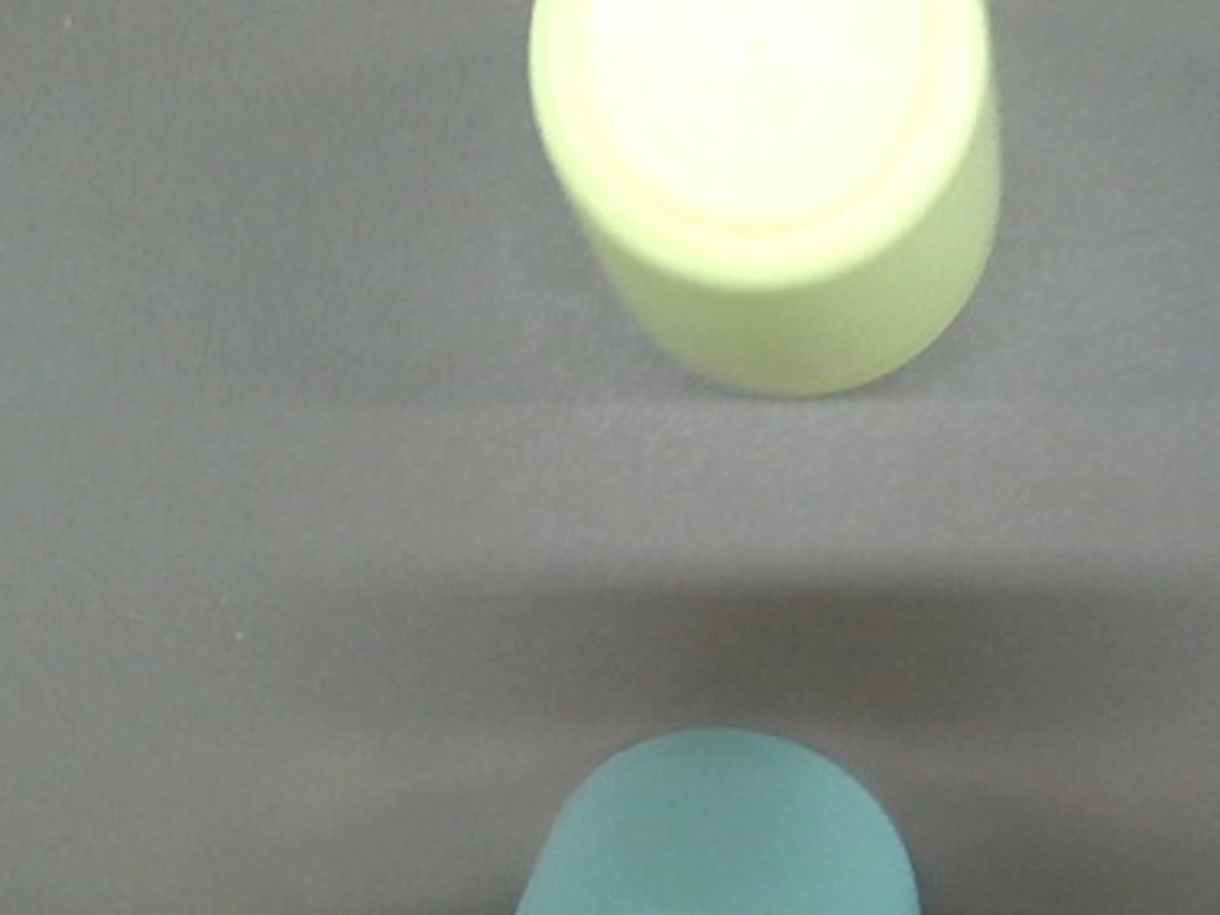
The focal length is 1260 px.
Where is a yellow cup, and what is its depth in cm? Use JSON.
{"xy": [767, 111], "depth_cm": 15.2}
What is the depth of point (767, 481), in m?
0.239
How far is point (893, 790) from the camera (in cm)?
24.4
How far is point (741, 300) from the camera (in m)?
0.165
